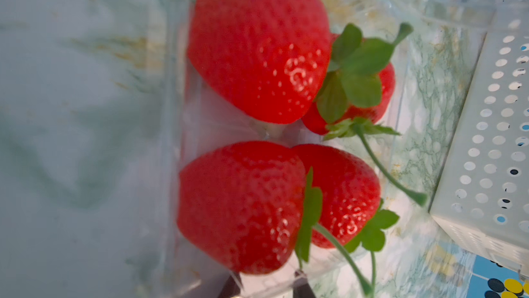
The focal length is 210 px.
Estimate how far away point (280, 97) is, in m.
0.07
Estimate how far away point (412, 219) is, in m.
0.22
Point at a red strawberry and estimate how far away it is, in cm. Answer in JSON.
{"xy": [259, 47], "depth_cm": 6.1}
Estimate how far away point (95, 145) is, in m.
0.06
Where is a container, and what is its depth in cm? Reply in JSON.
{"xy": [182, 278], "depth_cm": 8.3}
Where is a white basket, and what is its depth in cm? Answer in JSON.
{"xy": [496, 202], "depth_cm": 19.5}
